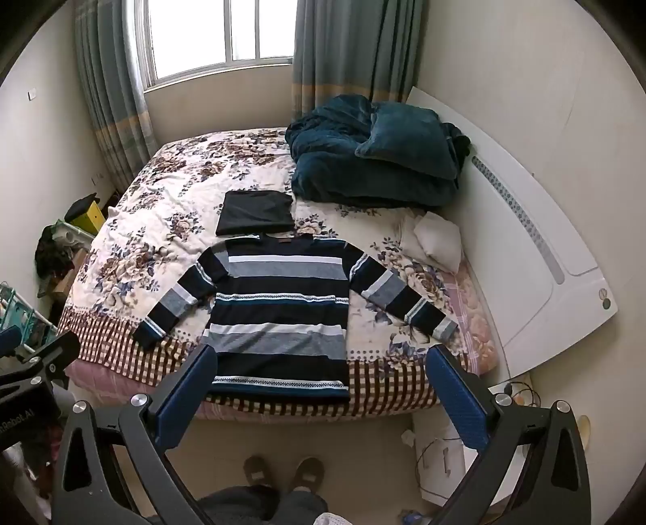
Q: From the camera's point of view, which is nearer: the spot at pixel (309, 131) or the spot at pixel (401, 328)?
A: the spot at pixel (401, 328)
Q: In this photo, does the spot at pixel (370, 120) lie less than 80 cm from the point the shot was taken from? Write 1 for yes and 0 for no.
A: 0
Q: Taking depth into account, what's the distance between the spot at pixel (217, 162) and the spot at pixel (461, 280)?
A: roughly 144.3 cm
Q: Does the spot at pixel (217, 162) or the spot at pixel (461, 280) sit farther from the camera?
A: the spot at pixel (217, 162)
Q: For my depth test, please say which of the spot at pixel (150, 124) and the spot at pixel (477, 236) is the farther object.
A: the spot at pixel (150, 124)
